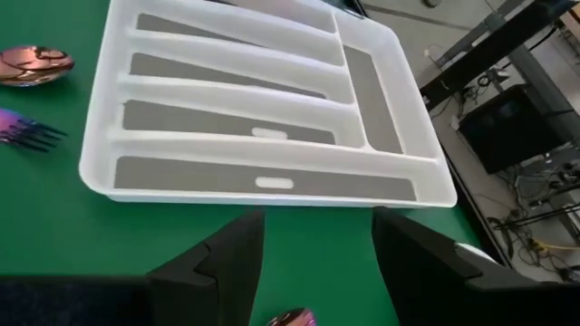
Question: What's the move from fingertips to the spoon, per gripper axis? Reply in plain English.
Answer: In the end effector's own frame, reaching the spoon takes a move of 8.5 in to the left, 2.0 in up and 5.8 in forward.

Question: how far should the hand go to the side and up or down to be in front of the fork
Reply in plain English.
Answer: Depth aside, aligning with the fork needs a move of 8.5 in to the left and 0.2 in up.

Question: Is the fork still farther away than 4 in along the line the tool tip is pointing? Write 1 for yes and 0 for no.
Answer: 1

